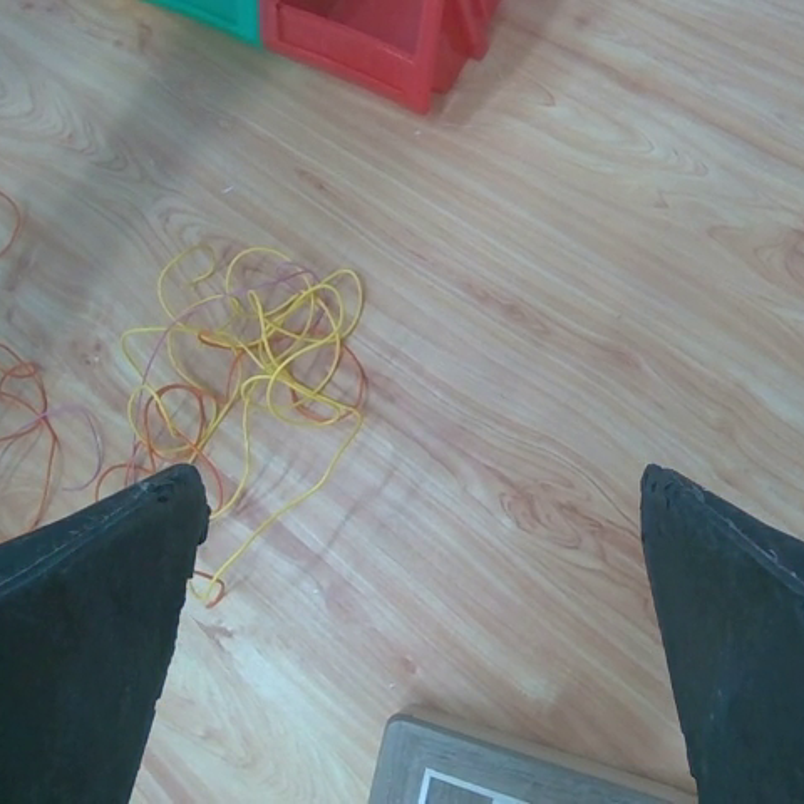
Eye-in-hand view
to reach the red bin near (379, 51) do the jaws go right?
Nope.
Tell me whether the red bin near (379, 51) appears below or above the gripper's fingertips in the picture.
Above.
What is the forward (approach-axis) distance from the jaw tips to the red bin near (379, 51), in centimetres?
31.3
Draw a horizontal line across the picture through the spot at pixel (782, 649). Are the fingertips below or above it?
Above.
